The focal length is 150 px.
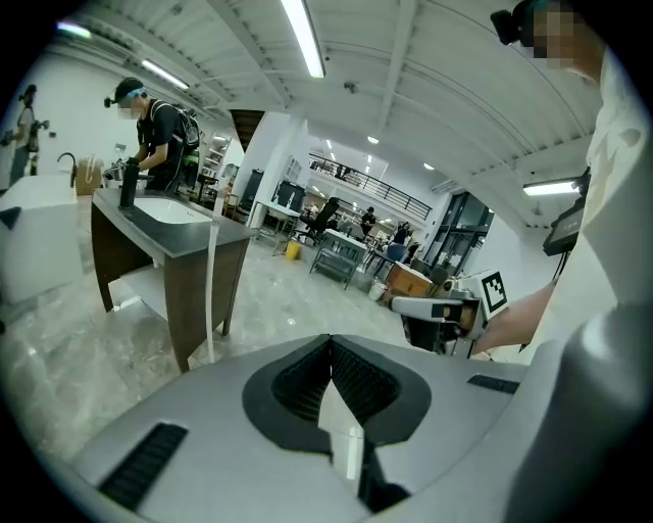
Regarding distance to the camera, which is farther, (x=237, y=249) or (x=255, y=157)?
(x=255, y=157)

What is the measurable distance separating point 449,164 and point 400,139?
0.986 meters

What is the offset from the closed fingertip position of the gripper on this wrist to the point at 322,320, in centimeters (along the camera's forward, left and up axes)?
(141.8, 5.4, -55.9)

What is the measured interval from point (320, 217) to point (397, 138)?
2106mm

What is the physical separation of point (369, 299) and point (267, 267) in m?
1.721

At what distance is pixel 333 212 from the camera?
3.219m

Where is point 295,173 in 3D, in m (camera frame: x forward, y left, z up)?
(4.338, 0.983, 2.697)

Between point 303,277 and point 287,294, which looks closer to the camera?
point 287,294

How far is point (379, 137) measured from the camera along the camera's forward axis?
2.276 m

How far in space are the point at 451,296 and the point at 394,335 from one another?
1.934 metres

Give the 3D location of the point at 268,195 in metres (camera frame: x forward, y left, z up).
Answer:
(2.629, 1.077, 1.201)

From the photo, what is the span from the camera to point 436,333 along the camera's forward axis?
203mm

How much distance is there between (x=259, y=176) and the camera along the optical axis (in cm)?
283.4

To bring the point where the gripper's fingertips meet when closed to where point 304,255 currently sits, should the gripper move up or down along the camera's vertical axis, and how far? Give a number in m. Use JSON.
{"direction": "up", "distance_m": 0.144}

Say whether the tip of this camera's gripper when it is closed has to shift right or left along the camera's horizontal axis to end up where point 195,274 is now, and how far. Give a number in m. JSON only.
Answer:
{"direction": "left", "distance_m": 0.445}

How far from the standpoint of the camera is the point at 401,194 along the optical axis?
5.978m

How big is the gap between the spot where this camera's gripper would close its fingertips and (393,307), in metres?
0.130

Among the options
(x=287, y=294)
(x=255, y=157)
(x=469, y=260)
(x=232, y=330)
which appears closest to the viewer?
(x=232, y=330)

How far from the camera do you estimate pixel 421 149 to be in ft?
6.865

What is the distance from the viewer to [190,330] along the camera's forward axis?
1.535 ft

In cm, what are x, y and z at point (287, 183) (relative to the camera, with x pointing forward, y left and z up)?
(281.4, 79.1, 152.7)

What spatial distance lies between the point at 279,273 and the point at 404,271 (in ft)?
6.152

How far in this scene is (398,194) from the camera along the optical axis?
19.620 feet

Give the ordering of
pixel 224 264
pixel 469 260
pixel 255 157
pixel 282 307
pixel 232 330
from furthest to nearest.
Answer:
pixel 469 260, pixel 255 157, pixel 282 307, pixel 232 330, pixel 224 264

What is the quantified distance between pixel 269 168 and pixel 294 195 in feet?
2.228

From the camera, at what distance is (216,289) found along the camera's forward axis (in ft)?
1.977

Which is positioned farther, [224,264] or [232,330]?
[232,330]
